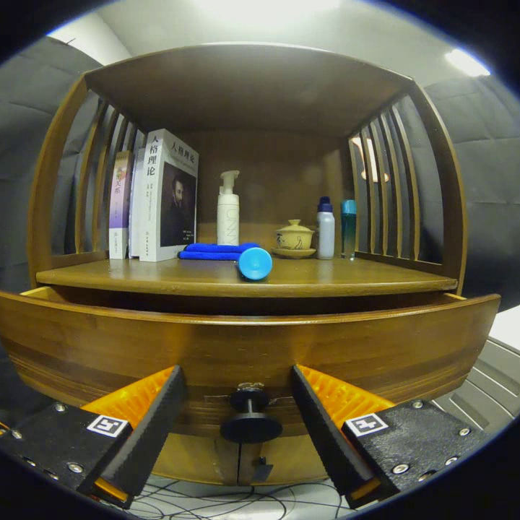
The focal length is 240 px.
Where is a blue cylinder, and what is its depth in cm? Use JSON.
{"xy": [255, 263], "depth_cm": 22.4}
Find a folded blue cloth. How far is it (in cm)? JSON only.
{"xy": [212, 249], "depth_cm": 40.4}
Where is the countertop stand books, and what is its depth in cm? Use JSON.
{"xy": [162, 194], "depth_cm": 36.3}
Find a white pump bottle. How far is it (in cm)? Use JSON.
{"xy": [228, 209], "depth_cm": 43.9}
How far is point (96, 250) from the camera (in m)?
0.36
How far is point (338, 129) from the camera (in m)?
0.45
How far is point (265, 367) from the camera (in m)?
0.14
